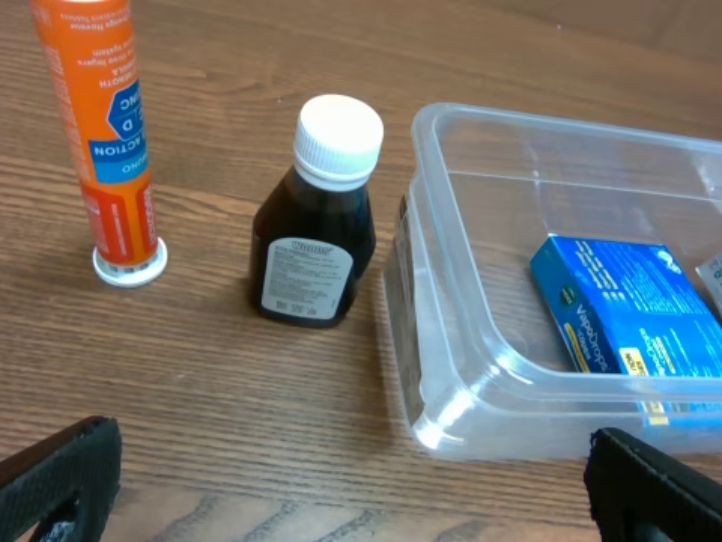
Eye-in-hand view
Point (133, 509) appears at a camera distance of 0.178 m.
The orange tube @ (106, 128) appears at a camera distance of 0.165 m.
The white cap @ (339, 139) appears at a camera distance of 0.159 m.
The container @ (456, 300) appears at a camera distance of 0.152 m.
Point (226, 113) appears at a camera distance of 0.327 m.
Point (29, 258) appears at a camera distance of 0.229 m.
